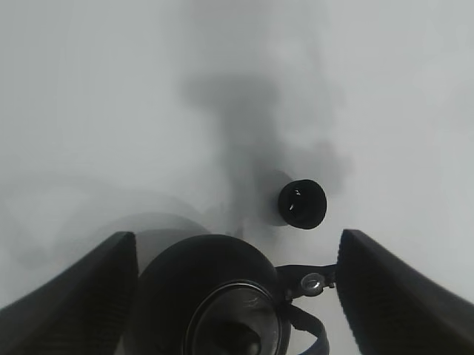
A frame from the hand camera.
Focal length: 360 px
Q: If the only one of the kettle at (x=221, y=295) and the teacup at (x=302, y=204) left unmoved is the one nearest the lens, is the kettle at (x=221, y=295) left unmoved?
A: yes
Q: Scanning the photo bottom row first and moving up, which gets encountered later, the kettle at (x=221, y=295) or the teacup at (x=302, y=204)?
A: the teacup
Q: Tapping the teacup at (x=302, y=204) on its left side as the camera sees it: will that move the teacup at (x=302, y=204) away from the kettle at (x=221, y=295)?
A: yes
